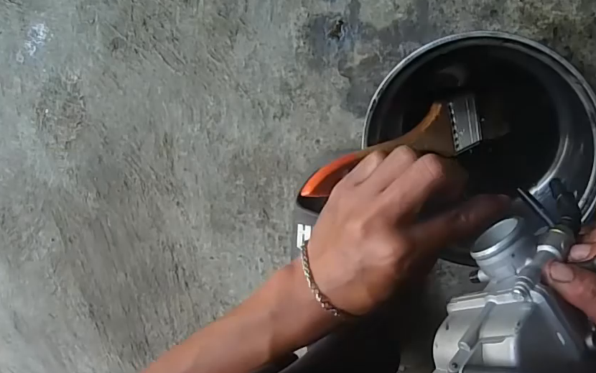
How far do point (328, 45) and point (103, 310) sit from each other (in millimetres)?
545

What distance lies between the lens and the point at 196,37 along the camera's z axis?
439mm

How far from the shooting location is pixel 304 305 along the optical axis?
28.0 centimetres

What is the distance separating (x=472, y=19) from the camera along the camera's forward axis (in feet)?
1.127

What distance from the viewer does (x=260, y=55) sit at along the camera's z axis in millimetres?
425

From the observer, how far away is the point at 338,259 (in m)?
0.257

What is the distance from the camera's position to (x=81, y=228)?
23.79 inches

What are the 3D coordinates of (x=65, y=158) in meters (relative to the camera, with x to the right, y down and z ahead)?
(-0.331, -0.054, 0.565)

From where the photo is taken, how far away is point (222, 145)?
475mm

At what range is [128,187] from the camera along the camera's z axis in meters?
0.543

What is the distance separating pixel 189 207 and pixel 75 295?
335 millimetres

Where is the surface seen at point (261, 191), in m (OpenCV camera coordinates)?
(-0.039, 0.004, 0.479)

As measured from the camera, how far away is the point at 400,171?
23.7 centimetres

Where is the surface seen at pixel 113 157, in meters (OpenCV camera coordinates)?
(-0.237, -0.045, 0.533)

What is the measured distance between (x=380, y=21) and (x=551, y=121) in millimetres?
176
